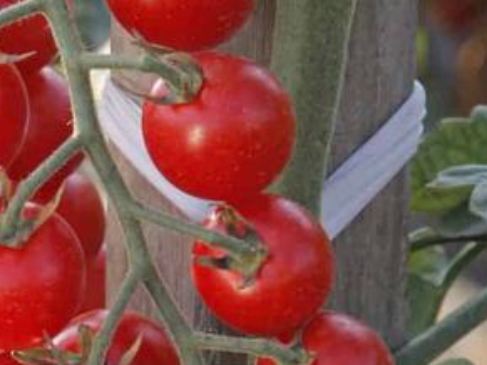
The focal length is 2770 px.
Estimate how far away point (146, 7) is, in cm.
48.3
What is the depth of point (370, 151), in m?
0.581
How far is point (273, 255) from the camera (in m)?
0.491
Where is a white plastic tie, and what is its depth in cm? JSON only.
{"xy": [340, 183], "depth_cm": 57.6}
